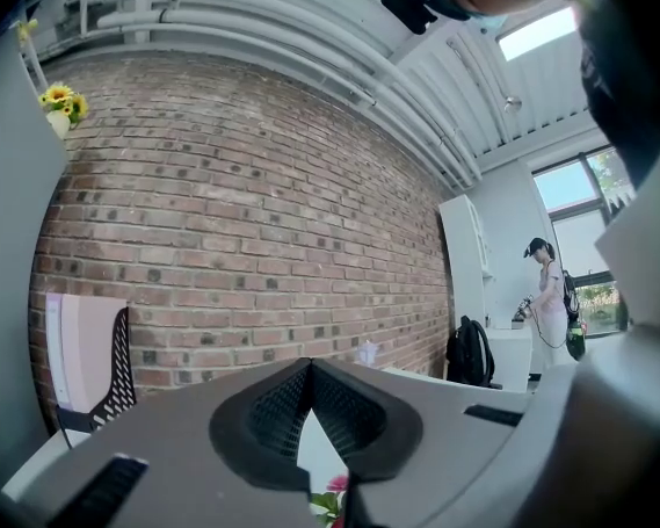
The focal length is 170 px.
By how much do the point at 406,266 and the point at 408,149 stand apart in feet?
4.607

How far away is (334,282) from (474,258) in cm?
128.0

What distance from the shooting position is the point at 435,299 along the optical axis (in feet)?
4.037

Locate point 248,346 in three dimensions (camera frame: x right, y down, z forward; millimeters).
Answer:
(-251, 258, 478)

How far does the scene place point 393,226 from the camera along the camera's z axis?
1.052m

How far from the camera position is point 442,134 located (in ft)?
4.599

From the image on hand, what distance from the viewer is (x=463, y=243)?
4.306 feet

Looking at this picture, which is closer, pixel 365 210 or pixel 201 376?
pixel 201 376

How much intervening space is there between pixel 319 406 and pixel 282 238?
0.588 meters

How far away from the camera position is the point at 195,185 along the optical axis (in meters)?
0.465

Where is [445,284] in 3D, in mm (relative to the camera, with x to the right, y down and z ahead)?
(1025, 176, 1401)

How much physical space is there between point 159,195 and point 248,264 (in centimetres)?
38.1

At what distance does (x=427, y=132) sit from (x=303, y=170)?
56.98 inches

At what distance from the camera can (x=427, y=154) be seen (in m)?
1.706

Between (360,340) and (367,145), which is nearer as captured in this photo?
(360,340)

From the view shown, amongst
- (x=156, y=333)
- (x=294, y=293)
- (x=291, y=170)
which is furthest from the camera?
(x=291, y=170)

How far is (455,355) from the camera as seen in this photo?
922mm

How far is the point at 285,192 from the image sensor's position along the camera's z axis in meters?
0.662

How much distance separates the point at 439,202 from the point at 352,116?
127.2 cm

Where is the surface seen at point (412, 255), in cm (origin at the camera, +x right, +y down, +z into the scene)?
(54.8, -5.6, 111.9)

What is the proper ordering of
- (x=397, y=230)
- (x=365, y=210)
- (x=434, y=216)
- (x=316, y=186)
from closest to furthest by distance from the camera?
(x=316, y=186)
(x=365, y=210)
(x=397, y=230)
(x=434, y=216)

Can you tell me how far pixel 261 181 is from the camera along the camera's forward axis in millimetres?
609

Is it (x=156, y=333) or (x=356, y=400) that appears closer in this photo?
(x=356, y=400)
